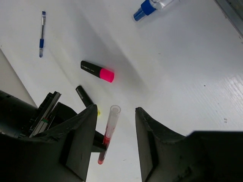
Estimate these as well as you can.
fingertips to the yellow-capped highlighter at column 84, row 95 along approach axis - 7.2in
remaining end effector advance to the blue pen at column 42, row 34 - 13.8in
the pink-capped highlighter at column 97, row 71 forward offset from the jaw tips along the approach axis - 7.4in
the pink-capped highlighter at column 97, row 71 side relative to gripper (left/right) - Left
fingertips to the blue-capped bottle at column 146, row 9 - 7.4in
